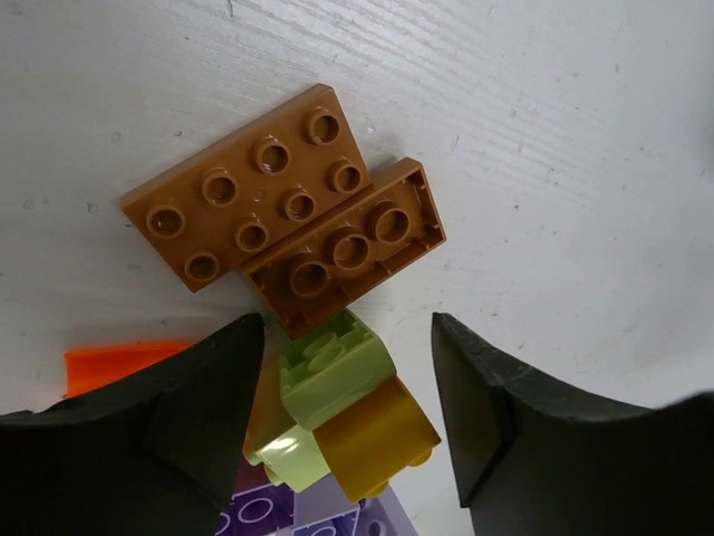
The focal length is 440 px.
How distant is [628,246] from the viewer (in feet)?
0.74

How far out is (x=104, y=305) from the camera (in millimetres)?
127

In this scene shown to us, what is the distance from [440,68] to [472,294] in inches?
3.72

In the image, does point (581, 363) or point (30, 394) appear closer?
point (30, 394)

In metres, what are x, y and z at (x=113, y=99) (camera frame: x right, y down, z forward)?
(-0.060, -0.042, 0.105)

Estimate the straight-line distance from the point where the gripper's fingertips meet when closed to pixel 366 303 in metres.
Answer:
0.02

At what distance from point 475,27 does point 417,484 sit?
0.22m

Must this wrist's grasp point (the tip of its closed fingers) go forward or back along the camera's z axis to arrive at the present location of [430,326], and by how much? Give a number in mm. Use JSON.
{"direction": "forward", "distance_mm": 40}

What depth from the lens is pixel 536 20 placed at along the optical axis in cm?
14.3

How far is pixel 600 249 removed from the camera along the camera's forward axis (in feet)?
0.71

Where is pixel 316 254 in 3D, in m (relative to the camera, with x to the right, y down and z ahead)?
(-0.014, -0.006, 0.137)

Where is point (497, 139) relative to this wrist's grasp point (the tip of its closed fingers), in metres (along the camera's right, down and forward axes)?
(0.056, -0.065, 0.009)

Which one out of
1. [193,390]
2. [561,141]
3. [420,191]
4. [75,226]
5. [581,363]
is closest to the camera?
[193,390]

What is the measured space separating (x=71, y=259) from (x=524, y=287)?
0.18 meters

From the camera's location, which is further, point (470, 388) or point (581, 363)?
point (581, 363)

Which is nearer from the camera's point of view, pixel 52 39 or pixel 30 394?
pixel 52 39

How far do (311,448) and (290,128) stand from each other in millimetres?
101

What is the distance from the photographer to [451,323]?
13.0 cm

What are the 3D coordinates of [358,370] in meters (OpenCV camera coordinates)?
(0.000, 0.028, 0.126)

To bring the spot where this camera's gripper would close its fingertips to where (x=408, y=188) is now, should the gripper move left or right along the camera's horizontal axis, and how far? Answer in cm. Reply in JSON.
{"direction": "right", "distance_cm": 2.2}

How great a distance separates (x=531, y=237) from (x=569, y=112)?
0.05 m

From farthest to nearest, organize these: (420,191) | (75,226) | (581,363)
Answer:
(581,363) > (420,191) > (75,226)

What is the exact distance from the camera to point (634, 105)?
180 mm

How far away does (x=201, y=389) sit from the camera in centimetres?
9.5

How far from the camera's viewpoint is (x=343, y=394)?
127 millimetres

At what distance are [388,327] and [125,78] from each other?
0.12m

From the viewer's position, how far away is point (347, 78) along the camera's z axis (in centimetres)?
12.6
